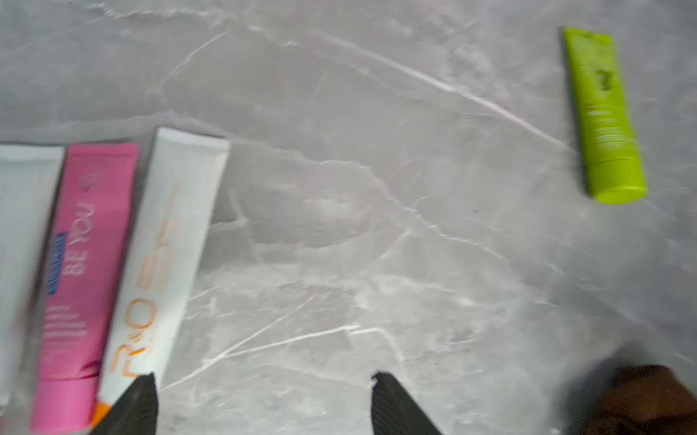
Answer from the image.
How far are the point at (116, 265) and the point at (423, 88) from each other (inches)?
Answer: Roughly 9.6 inches in a straight line.
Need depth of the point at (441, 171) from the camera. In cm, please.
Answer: Close to 27.8 centimetres.
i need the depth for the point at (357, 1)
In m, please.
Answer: Approximately 0.281 metres.
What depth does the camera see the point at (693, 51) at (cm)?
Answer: 39.8 centimetres from the camera.
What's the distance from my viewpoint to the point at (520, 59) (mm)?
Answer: I'd estimate 325 millimetres.
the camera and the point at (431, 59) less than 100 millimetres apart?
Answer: Nope.
